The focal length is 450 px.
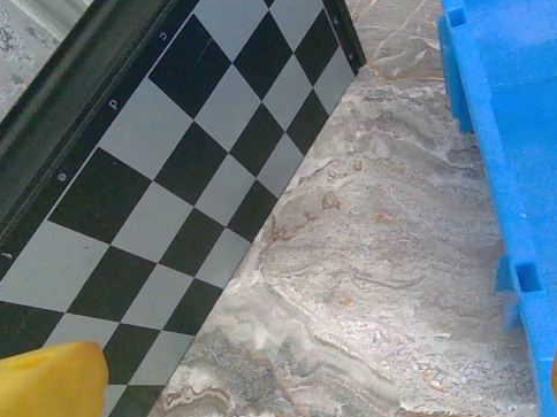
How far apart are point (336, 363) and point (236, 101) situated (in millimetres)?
178

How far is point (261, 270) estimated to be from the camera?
34.0 centimetres

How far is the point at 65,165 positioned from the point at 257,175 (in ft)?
0.453

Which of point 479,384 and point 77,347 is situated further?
point 479,384

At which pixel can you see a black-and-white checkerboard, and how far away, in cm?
(177, 149), 25.2 cm

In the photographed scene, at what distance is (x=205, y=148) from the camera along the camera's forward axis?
26.9cm

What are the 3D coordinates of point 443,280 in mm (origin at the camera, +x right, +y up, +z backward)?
(107, -47, -285)

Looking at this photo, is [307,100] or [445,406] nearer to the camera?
[445,406]

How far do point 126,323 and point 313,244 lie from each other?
5.28 inches

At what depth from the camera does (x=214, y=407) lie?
0.318 m

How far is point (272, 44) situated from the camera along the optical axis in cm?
27.6

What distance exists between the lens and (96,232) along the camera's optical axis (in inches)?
9.21

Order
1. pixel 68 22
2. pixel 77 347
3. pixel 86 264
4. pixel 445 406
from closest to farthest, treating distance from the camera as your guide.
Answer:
pixel 77 347 → pixel 86 264 → pixel 445 406 → pixel 68 22

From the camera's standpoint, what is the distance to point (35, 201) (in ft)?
0.665

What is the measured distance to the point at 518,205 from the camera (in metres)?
0.177

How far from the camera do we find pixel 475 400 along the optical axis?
25.5cm

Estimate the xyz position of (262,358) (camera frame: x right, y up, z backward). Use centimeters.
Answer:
(-1.0, -10.4, -31.6)

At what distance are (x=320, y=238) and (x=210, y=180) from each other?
0.095 metres
